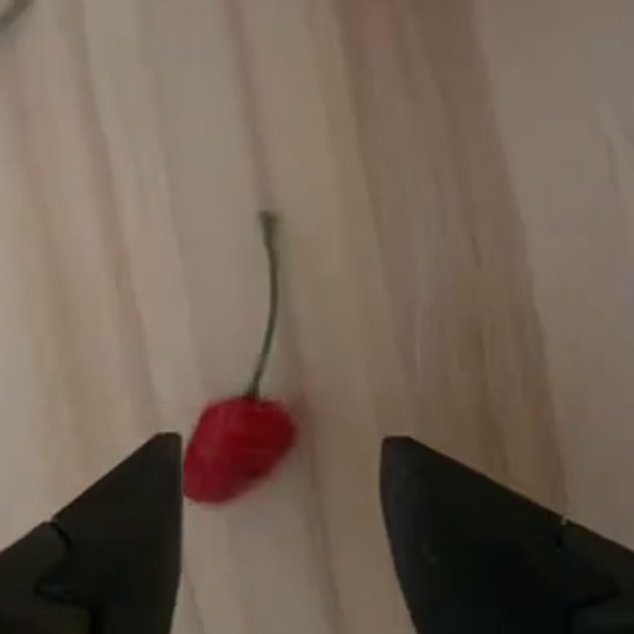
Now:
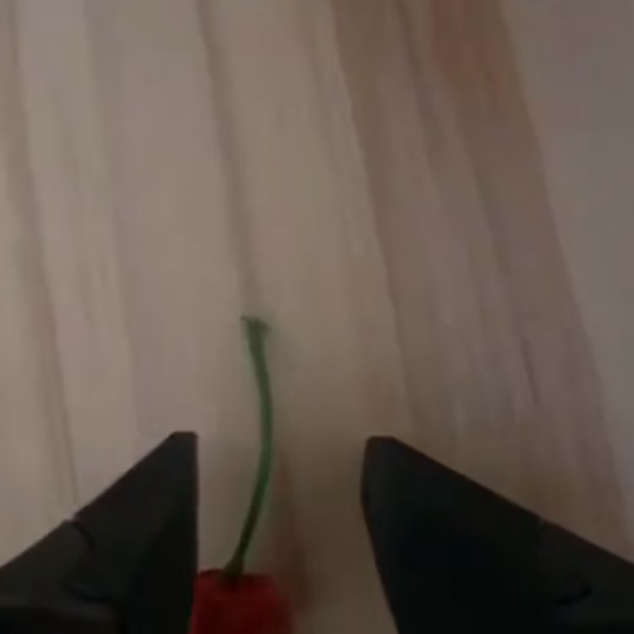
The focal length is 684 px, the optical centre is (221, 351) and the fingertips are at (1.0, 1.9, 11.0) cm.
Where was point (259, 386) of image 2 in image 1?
[271, 269]
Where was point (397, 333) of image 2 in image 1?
[375, 225]
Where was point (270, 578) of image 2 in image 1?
[281, 401]
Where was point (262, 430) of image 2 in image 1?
[274, 301]
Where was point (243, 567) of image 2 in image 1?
[259, 391]
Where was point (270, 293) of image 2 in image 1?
[279, 192]
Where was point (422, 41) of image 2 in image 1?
out of view
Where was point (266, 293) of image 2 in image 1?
[276, 192]
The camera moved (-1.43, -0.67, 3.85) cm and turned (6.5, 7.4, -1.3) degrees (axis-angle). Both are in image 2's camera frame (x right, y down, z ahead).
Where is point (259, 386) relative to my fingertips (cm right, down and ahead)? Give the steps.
Match in image 1: (271, 269)
Lens distortion: small
Corrected for the turn = (271, 269) rotated by (-6.5, -7.4, 1.3) degrees = (183, 347)
Shift in x = 183 - 259 = -76 px
Pixels from centre = 183 - 221 = -38 px
Depth = (focal length * move right - pixels from centre * move ahead) / shift = (684 * (-1.43) - (-38) * 3.85) / (-76) = (-978.12 - (-146.3)) / (-76) = -831.82 / (-76) = 10.9 cm
Right of the camera = (x - centre x) * depth / focal length = (259 - 221) * 10.9 / 684 = 0.6 cm
Down from the camera = (y - centre y) * depth / focal length = (386 - 351) * 10.9 / 684 = 0.6 cm
From the fingertips = (right, down, depth) - fingertips = (0.6, 0.6, 10.9) - (1.0, 1.9, 11.0) = (-0.4, -1.3, -0.1) cm
Between the fingers? maybe
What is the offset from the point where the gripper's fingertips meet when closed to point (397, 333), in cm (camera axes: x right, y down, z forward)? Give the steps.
Match in image 1: (375, 225)
Lens distortion: small
Corrected for the turn = (375, 225) rotated by (-6.5, -7.4, 1.3) degrees = (285, 308)
Shift in x = 285 - 397 = -112 px
Pixels from centre = 285 - 221 = 64 px
Depth = (focal length * move right - pixels from centre * move ahead) / shift = (684 * (-1.43) - 64 * 3.85) / (-112) = (-978.12 - 246.4) / (-112) = -1224.52 / (-112) = 10.9 cm
Right of the camera = (x - centre x) * depth / focal length = (397 - 221) * 10.9 / 684 = 2.8 cm
Down from the camera = (y - centre y) * depth / focal length = (333 - 351) * 10.9 / 684 = -0.3 cm
From the fingertips = (right, down, depth) - fingertips = (2.8, -0.3, 10.9) - (1.0, 1.9, 11.0) = (1.8, -2.2, -0.1) cm
Between the fingers? no
